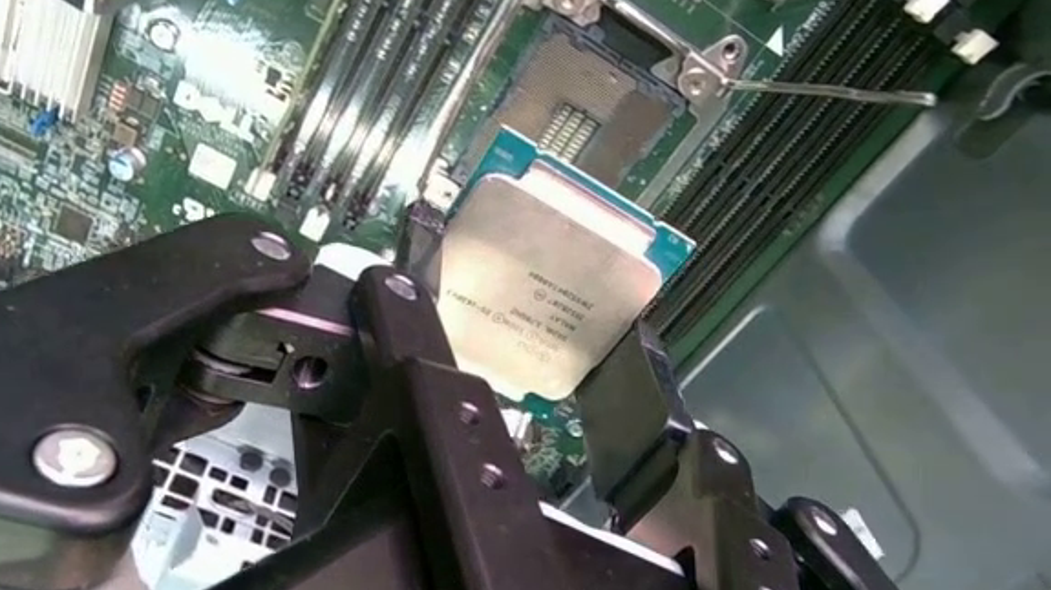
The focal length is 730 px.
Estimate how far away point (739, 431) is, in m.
0.240
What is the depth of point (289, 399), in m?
0.107
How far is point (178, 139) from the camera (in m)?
0.234
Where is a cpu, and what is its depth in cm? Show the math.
Pixel: (558, 274)
Edges: (446, 223), (625, 334)
Size in the image = √((625 − 446)² + (334 − 223)²) = 211 px
True size ≈ 4.4 cm
Distance = focal length × true size / size in the image = 730 × 4.4 / 211 = 15.2 cm
